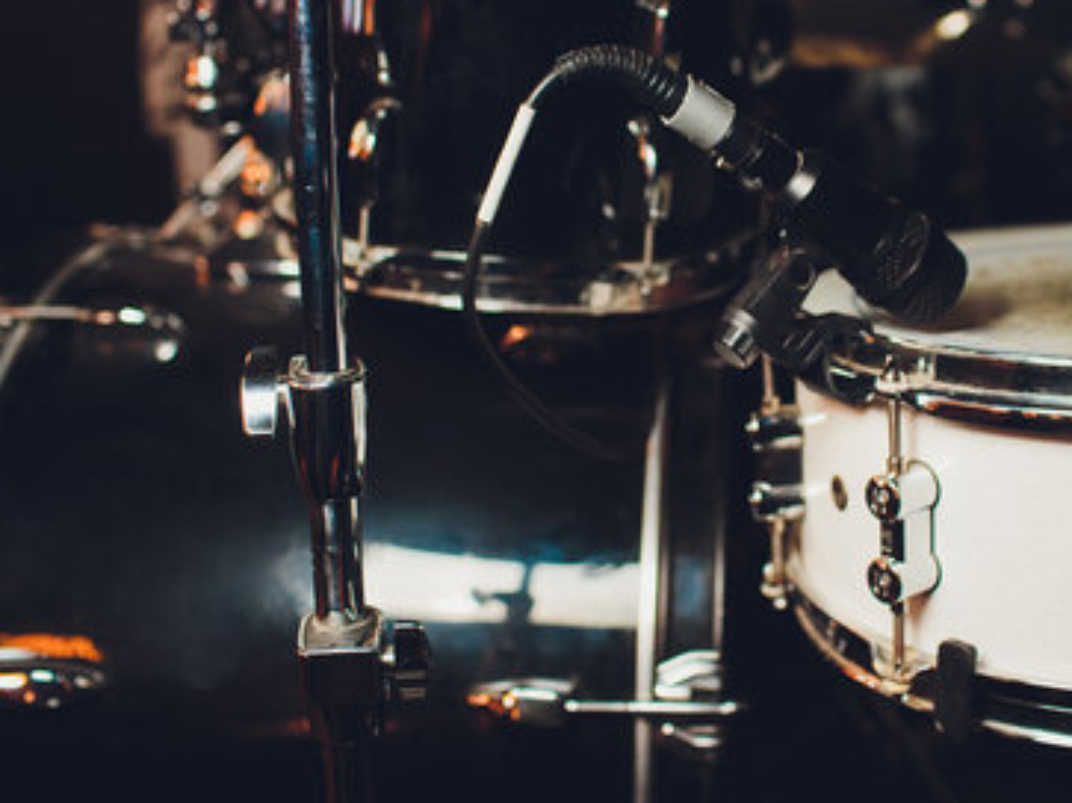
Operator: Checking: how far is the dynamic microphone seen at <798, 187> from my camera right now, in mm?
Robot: around 1232 mm
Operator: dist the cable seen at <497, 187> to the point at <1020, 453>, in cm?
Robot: around 30.1 cm
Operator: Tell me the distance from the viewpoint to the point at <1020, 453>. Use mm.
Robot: around 1218 mm
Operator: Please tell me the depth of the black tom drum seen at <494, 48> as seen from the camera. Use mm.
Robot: around 1356 mm
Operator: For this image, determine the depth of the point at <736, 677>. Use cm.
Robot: around 140.4 cm
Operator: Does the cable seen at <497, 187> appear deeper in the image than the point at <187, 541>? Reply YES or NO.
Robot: NO
